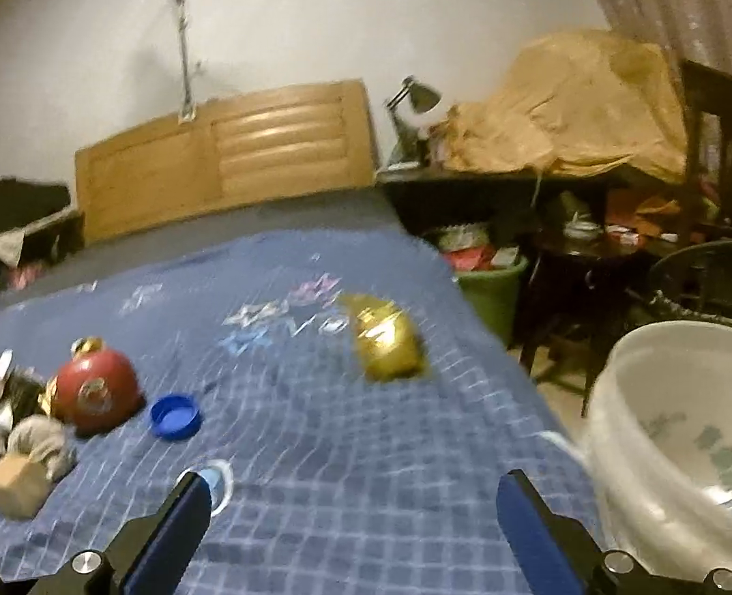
Where in the image do you see a green bin, and how far from the camera (in metres)? Answer: <490, 292>, 1.279 m
the point at <387, 468> vs the gold wrapper seen at <389, 341>, which is further away Answer: The gold wrapper seen at <389, 341>.
Find the cluttered dark desk and give the pixel. Answer: <558, 191>
Find a blue cap. Give the pixel, then the depth in metres. Answer: <175, 416>, 0.273 m
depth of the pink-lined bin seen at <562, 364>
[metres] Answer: No pink-lined bin in this image.
